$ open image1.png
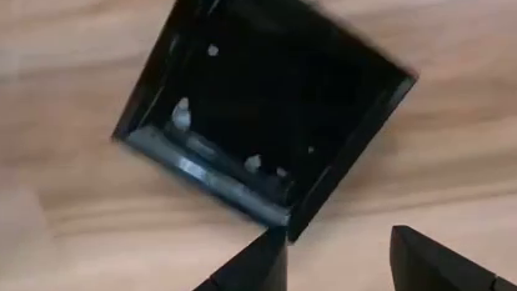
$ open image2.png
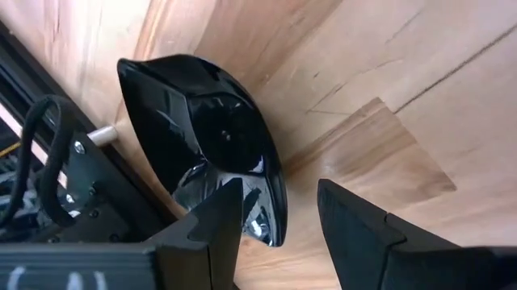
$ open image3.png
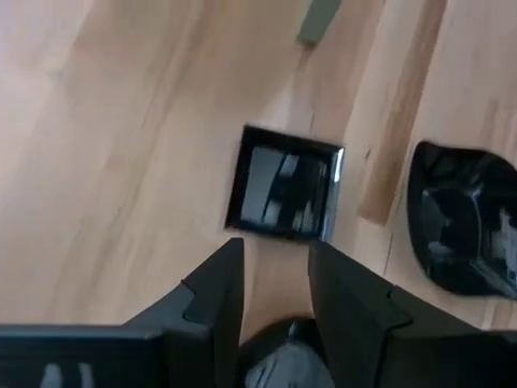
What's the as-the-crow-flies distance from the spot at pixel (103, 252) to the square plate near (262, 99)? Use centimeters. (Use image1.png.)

Looks like 8.7 centimetres.

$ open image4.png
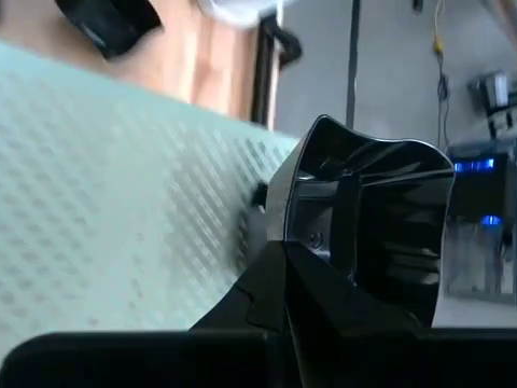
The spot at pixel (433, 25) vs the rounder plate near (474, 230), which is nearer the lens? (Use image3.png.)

That would be the rounder plate near (474, 230).

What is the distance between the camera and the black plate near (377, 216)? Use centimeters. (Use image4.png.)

14.8 centimetres.

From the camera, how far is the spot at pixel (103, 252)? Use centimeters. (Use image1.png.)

15.7 centimetres, roughly.

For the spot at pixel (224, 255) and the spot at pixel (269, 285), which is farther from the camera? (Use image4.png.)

the spot at pixel (224, 255)

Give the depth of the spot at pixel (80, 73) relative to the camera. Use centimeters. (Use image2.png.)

Around 18.9 centimetres.

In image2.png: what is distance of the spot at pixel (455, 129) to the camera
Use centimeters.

Maybe 8.6 centimetres.

